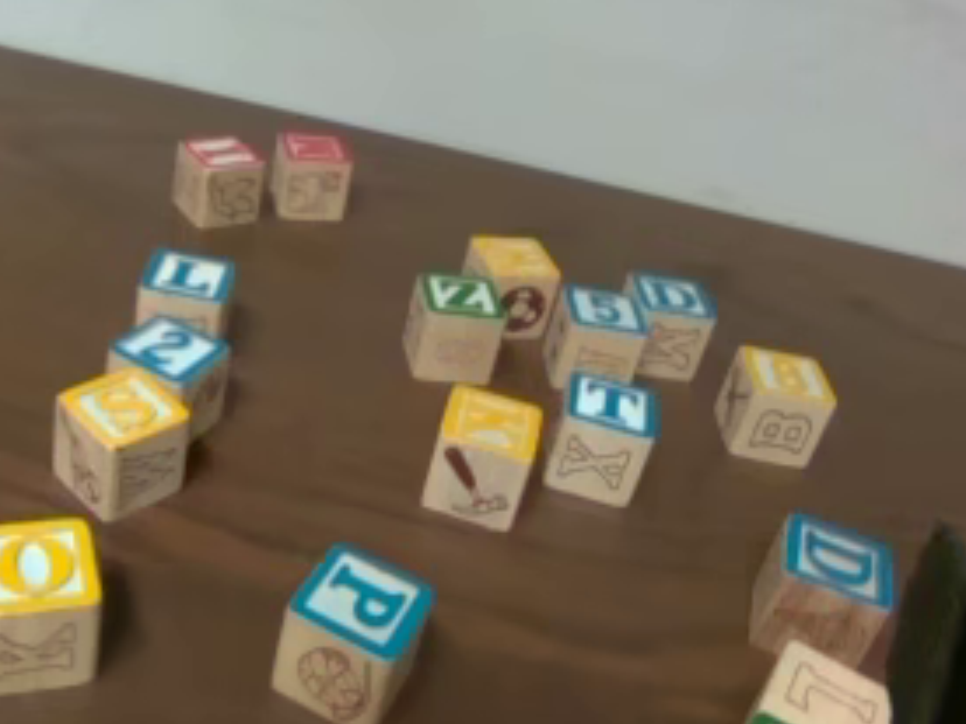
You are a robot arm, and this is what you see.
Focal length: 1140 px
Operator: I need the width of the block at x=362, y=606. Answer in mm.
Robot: 33 mm
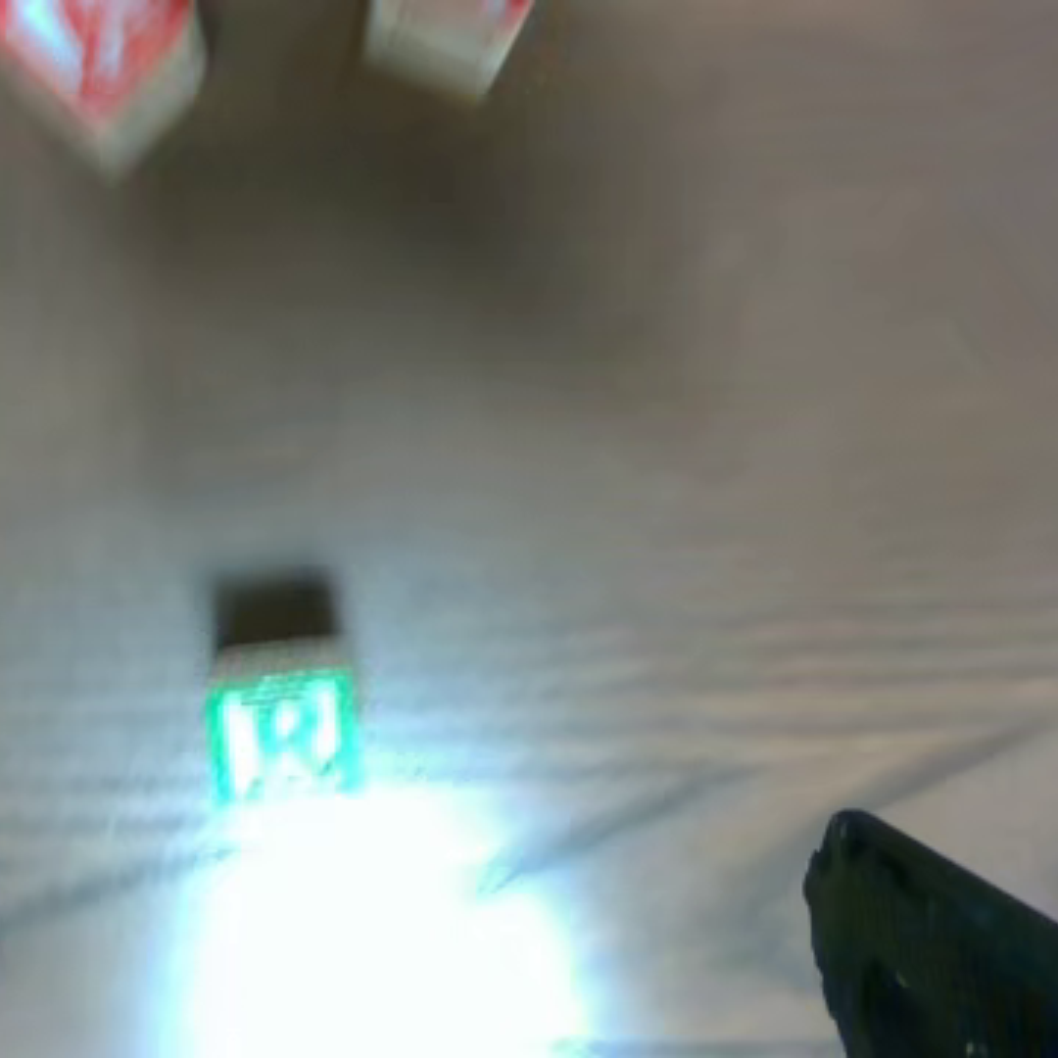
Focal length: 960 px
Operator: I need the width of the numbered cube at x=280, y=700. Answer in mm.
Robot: 30 mm
